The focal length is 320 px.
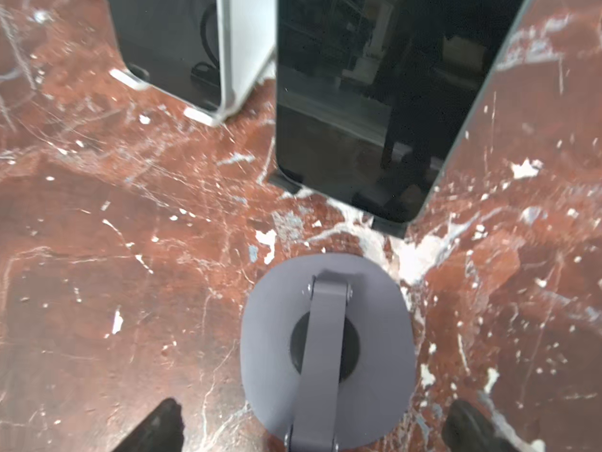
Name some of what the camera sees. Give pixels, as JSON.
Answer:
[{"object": "empty stand", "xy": [327, 363]}]

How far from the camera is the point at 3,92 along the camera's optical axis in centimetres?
22.4

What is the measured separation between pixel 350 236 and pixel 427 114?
7.4cm

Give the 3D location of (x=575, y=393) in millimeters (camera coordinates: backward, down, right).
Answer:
(-138, 68, 120)

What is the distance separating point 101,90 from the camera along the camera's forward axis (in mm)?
214

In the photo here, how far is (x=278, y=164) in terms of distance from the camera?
0.156 meters

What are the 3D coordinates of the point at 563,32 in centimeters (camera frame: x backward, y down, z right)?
(-18.5, -10.4, 15.2)

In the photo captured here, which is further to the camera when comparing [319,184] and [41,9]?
[41,9]

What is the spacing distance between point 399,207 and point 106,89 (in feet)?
0.651

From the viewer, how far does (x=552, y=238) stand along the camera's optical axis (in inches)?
6.14

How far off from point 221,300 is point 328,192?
7.5 centimetres

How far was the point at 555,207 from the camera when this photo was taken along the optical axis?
16.0cm

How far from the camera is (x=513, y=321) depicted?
148mm

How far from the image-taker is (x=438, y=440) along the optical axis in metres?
0.139

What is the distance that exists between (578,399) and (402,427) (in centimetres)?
7.7

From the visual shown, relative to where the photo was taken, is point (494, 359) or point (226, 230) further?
point (226, 230)

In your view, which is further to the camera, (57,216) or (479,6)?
(57,216)

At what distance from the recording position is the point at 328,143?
0.134m
